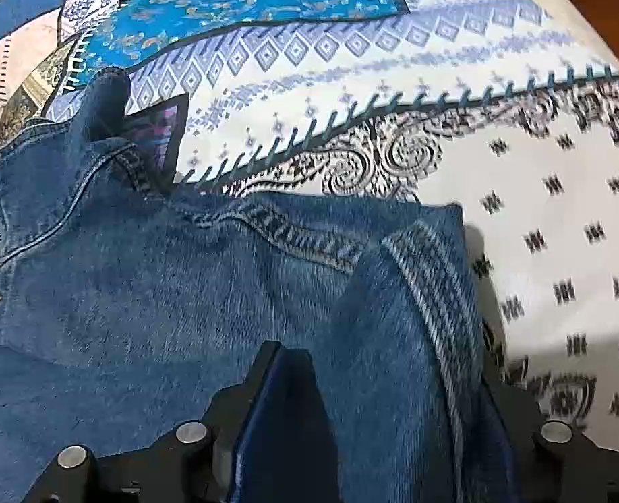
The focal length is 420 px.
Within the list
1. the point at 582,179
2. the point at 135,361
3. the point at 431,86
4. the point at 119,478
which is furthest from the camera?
the point at 431,86

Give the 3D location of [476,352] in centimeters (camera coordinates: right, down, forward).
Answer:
(3.9, 2.4, 9.1)

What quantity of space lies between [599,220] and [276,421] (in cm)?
11.4

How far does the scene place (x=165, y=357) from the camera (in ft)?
0.463

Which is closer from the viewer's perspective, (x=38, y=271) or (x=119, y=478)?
(x=119, y=478)

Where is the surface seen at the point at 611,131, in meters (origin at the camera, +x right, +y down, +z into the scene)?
(0.111, -0.046, 0.121)

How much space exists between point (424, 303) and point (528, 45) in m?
0.158

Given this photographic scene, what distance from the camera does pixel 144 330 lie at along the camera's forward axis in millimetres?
149

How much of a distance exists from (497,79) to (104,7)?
1.313ft

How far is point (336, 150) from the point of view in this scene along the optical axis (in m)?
0.165

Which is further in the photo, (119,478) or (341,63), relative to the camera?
(341,63)

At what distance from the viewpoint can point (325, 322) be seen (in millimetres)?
124

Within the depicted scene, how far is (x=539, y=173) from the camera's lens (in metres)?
0.123

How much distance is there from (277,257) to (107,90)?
0.140m

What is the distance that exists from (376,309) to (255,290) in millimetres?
55

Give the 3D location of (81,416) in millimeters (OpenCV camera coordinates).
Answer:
(-85, 59, 128)

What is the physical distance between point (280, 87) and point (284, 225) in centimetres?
9.3

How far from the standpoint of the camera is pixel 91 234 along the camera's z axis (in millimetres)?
171

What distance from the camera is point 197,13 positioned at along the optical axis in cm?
26.5

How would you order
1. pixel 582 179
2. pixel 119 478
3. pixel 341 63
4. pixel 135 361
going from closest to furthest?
1. pixel 119 478
2. pixel 582 179
3. pixel 135 361
4. pixel 341 63

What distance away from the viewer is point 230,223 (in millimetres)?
164

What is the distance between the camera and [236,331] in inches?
5.44

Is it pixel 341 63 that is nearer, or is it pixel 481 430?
pixel 481 430
